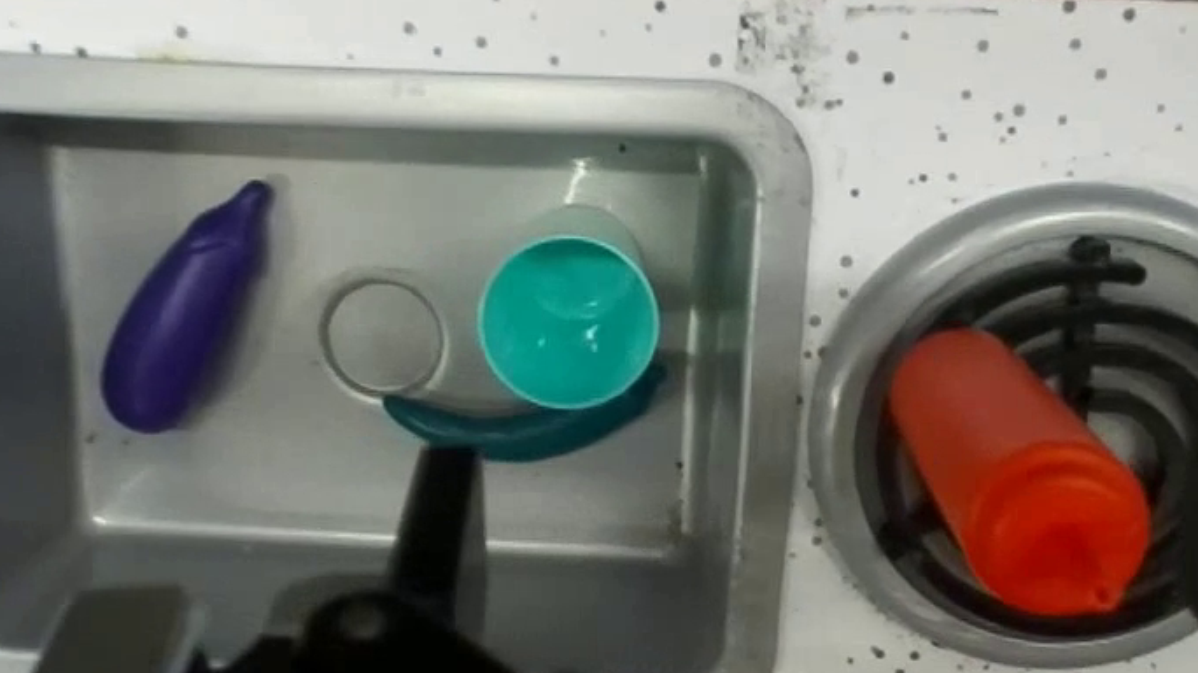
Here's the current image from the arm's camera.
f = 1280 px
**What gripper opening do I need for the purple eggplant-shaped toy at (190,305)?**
1.3 inches.

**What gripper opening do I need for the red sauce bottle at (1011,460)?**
1.5 inches.

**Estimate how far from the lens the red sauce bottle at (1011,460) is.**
10.1 inches.

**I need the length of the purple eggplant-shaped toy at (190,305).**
3.3 inches.

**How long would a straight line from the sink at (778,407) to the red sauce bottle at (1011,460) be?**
3.9 inches.

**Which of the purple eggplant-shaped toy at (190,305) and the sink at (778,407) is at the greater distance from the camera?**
The purple eggplant-shaped toy.

